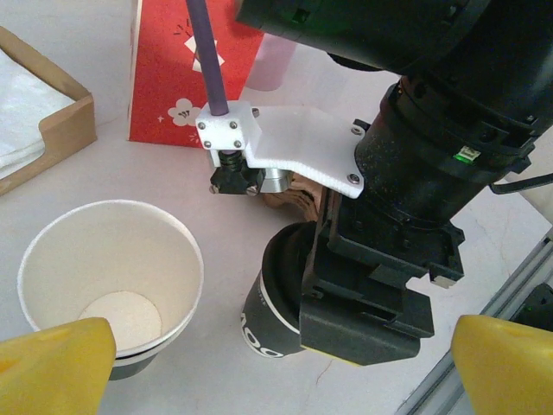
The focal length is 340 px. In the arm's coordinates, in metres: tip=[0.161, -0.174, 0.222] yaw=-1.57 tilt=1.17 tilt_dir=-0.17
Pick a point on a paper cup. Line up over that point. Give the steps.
Paper cup: at (113, 285)
Where the gripper would land: below the picture
Gap right in the picture ≈ -0.068 m
Gap up in the picture ≈ 0.089 m
Picture right, in the arm's axes = (cos(yaw), sin(yaw)) = (cos(-1.57), sin(-1.57)) = (0.001, -1.000)
Picture up, in the arm's axes = (-sin(yaw), cos(yaw)) = (1.000, 0.001)
Move = gap right × picture right + gap up × picture up = -0.068 × (0.001, -1.000) + 0.089 × (1.000, 0.001) = (0.089, 0.068) m
Target = tip + move = (0.161, -0.174) + (0.089, 0.068) = (0.250, -0.106) m
Distance to move = √(0.089² + 0.068²) = 0.112 m
Already lined up (within 0.02 m)? 0.112 ≥ 0.02, so no
